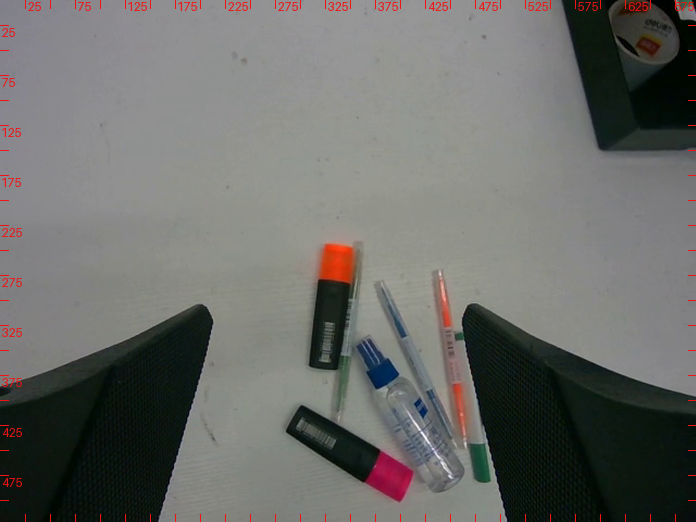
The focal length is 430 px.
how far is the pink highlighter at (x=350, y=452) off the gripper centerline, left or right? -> My estimate is 0.5 centimetres to the right.
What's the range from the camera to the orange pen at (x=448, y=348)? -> Maybe 36.3 centimetres.
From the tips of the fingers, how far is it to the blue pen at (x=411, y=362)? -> 22.5 centimetres from the fingertips.
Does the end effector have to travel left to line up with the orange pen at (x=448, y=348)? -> no
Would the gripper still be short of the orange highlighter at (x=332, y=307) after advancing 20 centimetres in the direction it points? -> no
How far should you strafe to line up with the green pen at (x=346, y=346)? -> From here, 0.2 centimetres to the right.
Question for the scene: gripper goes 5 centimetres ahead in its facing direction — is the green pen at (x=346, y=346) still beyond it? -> yes
